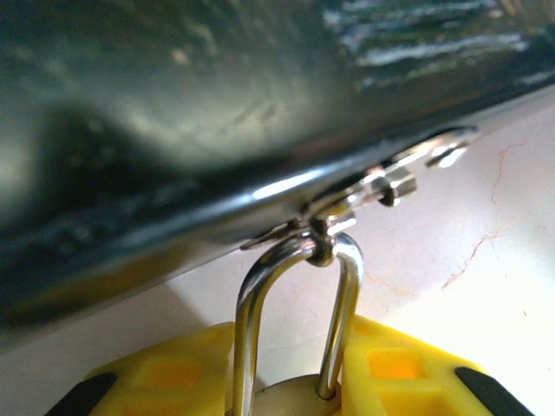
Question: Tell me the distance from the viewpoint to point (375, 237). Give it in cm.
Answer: Approx. 12.7 centimetres

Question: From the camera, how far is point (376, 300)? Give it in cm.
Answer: Approx. 12.0 centimetres

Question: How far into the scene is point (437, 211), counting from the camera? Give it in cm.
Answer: Approx. 14.2 centimetres

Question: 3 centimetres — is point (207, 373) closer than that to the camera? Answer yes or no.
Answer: No

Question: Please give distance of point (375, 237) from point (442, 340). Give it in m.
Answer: Approx. 0.045 metres

